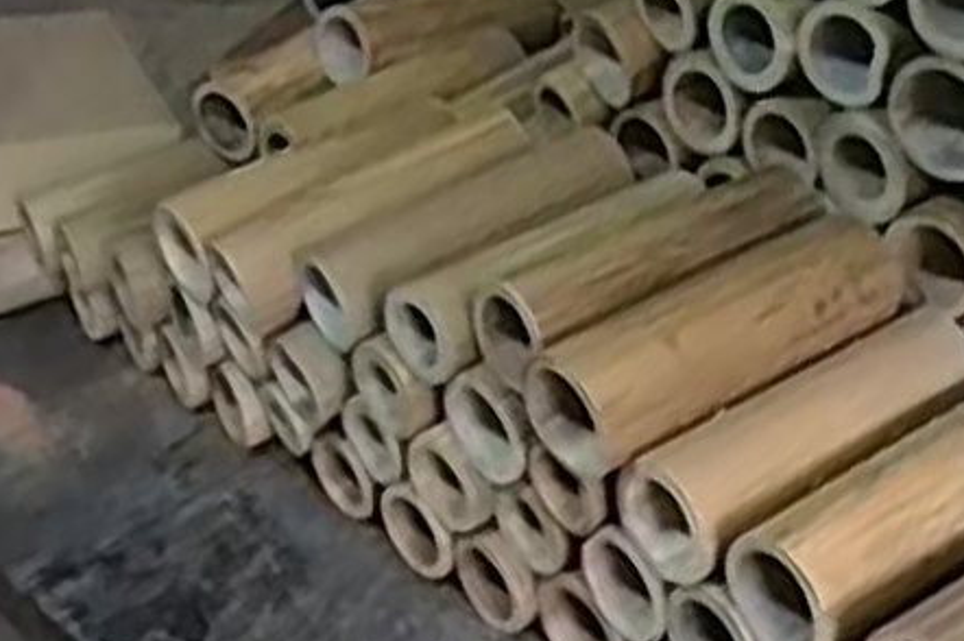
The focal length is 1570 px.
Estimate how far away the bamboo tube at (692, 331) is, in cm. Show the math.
Edge pixels: (537, 435), (888, 242)
Real size: about 17.7 cm
Size in the image = sqrt((888 - 537)^2 + (435 - 242)^2) = 401 px
Depth = focal length * real size / size in the image = 1570 * 17.7 / 401 = 69.3 cm
